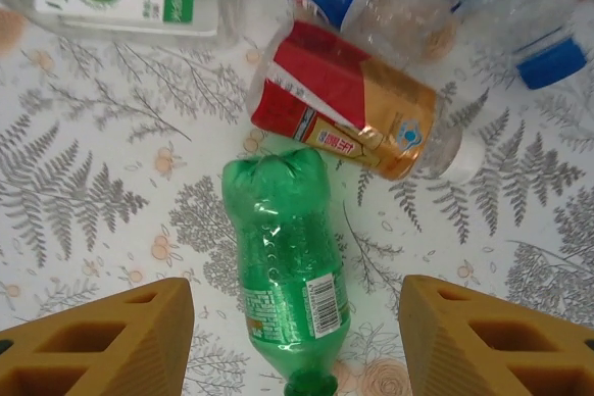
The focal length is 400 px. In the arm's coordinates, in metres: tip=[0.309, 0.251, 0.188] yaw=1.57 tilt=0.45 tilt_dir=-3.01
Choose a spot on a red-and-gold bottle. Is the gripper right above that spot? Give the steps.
Red-and-gold bottle: pixel (354, 105)
Going straight down, the gripper lands at: (310, 210)
Gap right in the picture: about 0.023 m
Gap up in the picture: about 0.055 m
Picture right, in the arm's axes = (cos(yaw), sin(yaw)) = (cos(1.57), sin(1.57)) = (0.001, 1.000)
Picture up, in the arm's axes = (-sin(yaw), cos(yaw)) = (-1.000, 0.001)
Move = gap right * picture right + gap up * picture up = 0.023 * (0.001, 1.000) + 0.055 * (-1.000, 0.001) = (-0.055, 0.023) m
Goal = tip + move = (0.309, 0.251) + (-0.055, 0.023) = (0.254, 0.274) m
Distance to move = sqrt((-0.055)^2 + 0.023^2) = 0.060 m
Lined up (within 0.02 m)? 0.060 >= 0.02, so no
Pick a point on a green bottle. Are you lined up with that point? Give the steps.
Green bottle: pixel (282, 243)
Going straight down, the gripper lands at: (310, 210)
Gap right in the picture: about -0.015 m
Gap up in the picture: about -0.016 m
Picture right, in the arm's axes = (cos(yaw), sin(yaw)) = (cos(1.57), sin(1.57)) = (0.001, 1.000)
Picture up, in the arm's axes = (-sin(yaw), cos(yaw)) = (-1.000, 0.001)
Move = gap right * picture right + gap up * picture up = -0.015 * (0.001, 1.000) + (-0.016) * (-1.000, 0.001) = (0.016, -0.015) m
Goal = tip + move = (0.309, 0.251) + (0.016, -0.015) = (0.325, 0.236) m
Distance to move = sqrt(0.016^2 + (-0.015)^2) = 0.022 m
Lined up (within 0.02 m)? 0.022 >= 0.02, so no
